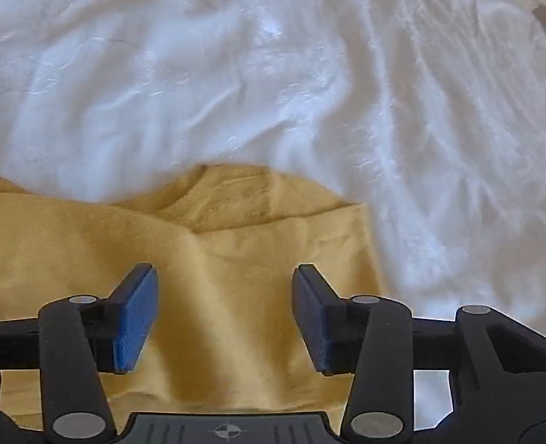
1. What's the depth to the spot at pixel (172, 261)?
28.4 cm.
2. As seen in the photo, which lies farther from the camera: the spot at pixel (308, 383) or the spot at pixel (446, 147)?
The spot at pixel (446, 147).
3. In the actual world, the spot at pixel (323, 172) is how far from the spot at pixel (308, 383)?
16.9 cm.
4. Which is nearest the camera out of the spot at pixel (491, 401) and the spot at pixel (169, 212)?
The spot at pixel (491, 401).
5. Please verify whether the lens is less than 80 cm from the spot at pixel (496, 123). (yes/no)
Yes.
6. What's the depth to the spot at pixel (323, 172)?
39.5 cm.
